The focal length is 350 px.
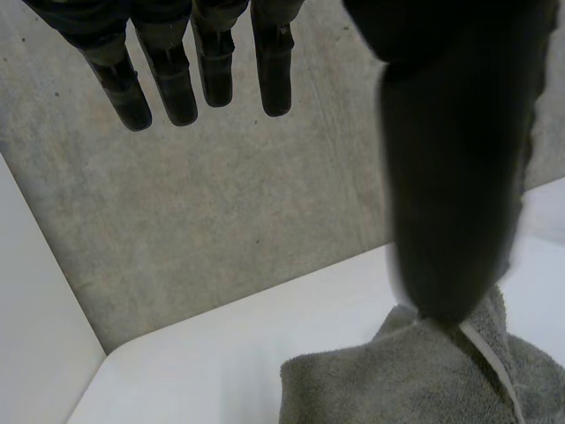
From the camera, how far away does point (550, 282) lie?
452 mm

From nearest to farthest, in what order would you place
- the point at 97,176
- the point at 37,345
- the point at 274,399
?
the point at 274,399 < the point at 37,345 < the point at 97,176

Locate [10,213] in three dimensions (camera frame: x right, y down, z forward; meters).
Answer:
(-0.441, -0.003, 0.554)

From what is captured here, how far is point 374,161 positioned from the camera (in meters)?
0.69

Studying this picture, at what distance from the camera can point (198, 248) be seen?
2.213 feet

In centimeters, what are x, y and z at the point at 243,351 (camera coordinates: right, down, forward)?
(-6.1, 20.7, 52.6)

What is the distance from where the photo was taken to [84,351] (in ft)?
2.02

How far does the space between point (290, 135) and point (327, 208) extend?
0.534 feet

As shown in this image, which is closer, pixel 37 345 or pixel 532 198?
pixel 37 345

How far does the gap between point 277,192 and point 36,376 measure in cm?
47.4

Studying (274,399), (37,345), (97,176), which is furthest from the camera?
(97,176)

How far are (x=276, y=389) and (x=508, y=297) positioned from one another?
1.053 ft

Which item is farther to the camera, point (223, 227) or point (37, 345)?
point (223, 227)

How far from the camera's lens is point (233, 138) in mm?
642

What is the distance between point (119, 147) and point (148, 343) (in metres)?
0.37

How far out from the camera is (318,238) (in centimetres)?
70.4

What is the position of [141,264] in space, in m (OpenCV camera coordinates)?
(-0.273, 0.096, 0.665)

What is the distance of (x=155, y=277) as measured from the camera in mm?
674

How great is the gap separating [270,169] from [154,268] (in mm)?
296

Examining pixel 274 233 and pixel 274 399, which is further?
pixel 274 233

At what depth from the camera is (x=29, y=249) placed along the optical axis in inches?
22.39

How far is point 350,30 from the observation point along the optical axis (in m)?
0.63

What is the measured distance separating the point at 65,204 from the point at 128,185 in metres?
0.12
